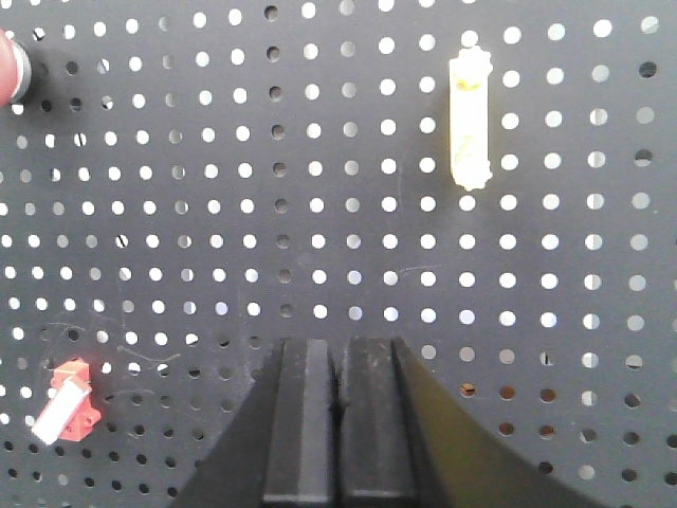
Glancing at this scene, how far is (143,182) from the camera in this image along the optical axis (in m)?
0.243

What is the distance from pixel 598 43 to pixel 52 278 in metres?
0.264

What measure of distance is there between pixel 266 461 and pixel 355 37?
0.176 meters

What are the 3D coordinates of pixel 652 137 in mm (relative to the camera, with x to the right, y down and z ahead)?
(115, -37, 193)

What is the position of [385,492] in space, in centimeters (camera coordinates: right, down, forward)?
(0.6, 3.3, 6.9)

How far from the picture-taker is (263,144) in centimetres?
22.4

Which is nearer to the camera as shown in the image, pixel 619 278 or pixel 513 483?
pixel 513 483

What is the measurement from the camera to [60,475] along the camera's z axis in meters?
0.282

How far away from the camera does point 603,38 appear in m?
0.190

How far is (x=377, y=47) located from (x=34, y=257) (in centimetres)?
19.7

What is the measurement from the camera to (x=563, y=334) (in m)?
0.212

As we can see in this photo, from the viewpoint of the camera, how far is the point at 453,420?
0.255 feet

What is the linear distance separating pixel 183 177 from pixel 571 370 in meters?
0.186

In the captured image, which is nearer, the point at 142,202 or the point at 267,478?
the point at 267,478

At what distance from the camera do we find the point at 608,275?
20.4 cm

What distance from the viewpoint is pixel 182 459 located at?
0.262 m

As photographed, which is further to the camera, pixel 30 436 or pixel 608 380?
pixel 30 436
